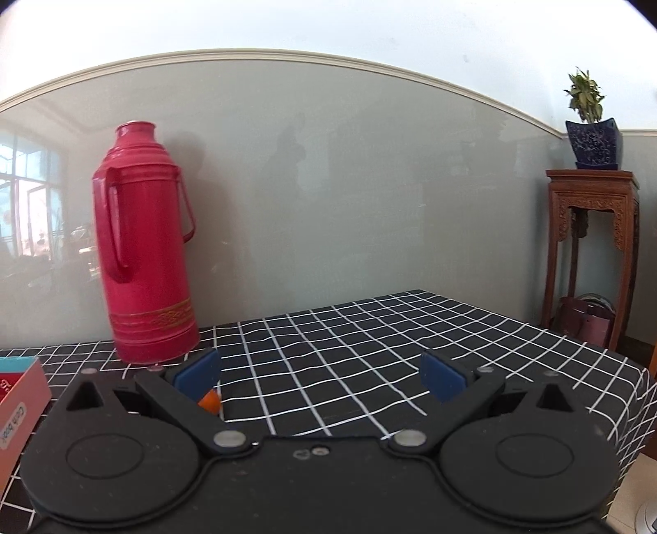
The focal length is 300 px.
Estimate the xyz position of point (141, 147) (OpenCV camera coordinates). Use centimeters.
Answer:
(-25.1, -18.5, 34.7)

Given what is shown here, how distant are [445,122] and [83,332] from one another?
3.112 feet

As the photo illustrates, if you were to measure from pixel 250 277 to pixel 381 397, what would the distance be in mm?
350

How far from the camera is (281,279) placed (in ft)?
1.905

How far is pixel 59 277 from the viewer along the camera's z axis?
42.2 centimetres

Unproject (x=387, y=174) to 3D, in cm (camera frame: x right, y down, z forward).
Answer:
(14.5, -22.7, 62.7)

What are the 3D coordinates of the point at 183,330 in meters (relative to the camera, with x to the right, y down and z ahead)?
(-0.203, 0.077, 0.417)

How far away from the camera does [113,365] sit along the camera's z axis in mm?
363

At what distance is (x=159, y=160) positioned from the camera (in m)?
0.361

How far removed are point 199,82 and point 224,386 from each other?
1.737 feet

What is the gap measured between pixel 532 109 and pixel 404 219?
82.8 cm

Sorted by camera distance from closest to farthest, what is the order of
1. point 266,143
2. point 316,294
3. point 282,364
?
point 282,364
point 266,143
point 316,294

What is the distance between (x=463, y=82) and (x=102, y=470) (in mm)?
1005

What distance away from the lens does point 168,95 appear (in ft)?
1.464

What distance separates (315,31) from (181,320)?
0.667 metres

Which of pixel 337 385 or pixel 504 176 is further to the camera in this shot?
pixel 504 176

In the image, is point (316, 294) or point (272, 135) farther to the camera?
point (316, 294)

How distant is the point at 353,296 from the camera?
2.101 ft

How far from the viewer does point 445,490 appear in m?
0.041

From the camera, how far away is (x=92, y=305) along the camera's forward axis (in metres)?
0.454

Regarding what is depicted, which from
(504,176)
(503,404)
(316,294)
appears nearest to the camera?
(503,404)

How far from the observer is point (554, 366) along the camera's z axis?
283mm

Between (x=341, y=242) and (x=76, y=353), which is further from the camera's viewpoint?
(x=341, y=242)
